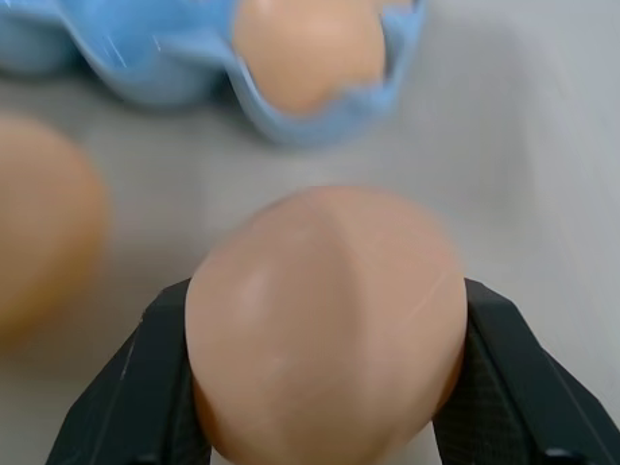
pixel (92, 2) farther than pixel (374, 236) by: 9.6 centimeters
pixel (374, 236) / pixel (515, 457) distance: 3.2 centimeters
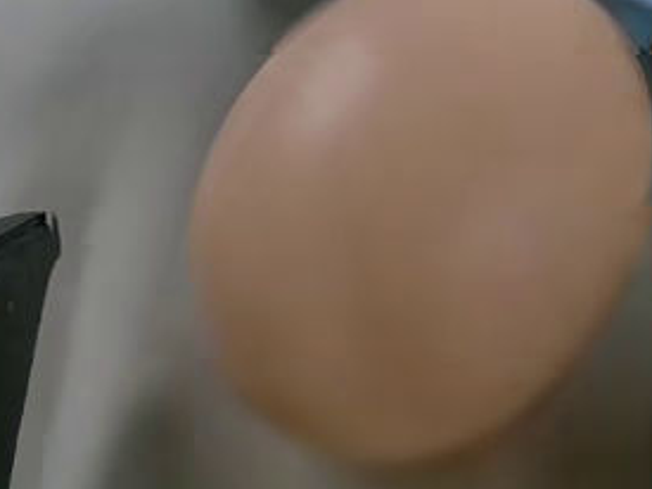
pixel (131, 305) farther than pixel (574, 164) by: 3.2 centimeters
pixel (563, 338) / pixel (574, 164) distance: 1.7 centimeters
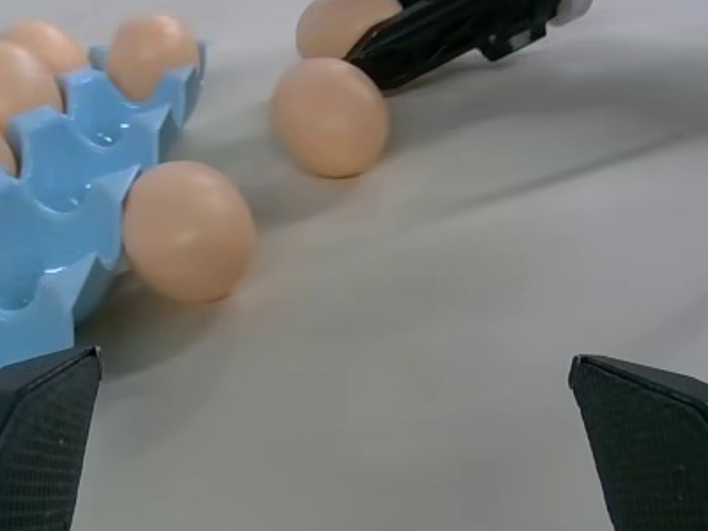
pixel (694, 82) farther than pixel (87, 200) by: 10.4 centimeters
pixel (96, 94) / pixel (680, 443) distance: 25.7 centimeters
